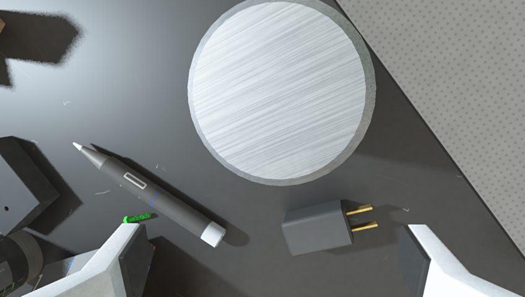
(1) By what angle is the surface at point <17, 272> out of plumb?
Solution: 0 deg.
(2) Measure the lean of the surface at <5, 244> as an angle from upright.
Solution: 0 deg.
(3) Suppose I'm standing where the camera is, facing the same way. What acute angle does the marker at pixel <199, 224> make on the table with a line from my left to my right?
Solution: 30 deg.
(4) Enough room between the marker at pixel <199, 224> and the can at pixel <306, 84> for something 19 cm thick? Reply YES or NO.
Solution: NO.
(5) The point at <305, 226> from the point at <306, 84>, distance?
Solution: 13 cm.
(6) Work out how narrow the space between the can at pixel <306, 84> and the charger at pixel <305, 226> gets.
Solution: 5 cm.
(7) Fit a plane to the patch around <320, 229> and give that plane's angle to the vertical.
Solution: 90 deg.
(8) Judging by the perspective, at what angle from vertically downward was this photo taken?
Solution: 16 deg.
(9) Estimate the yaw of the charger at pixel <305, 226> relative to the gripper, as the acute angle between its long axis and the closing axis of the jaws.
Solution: 19 deg.
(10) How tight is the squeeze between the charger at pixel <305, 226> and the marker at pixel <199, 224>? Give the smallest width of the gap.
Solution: 5 cm.
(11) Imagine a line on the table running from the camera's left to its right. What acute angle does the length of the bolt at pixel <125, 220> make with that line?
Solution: 18 deg.
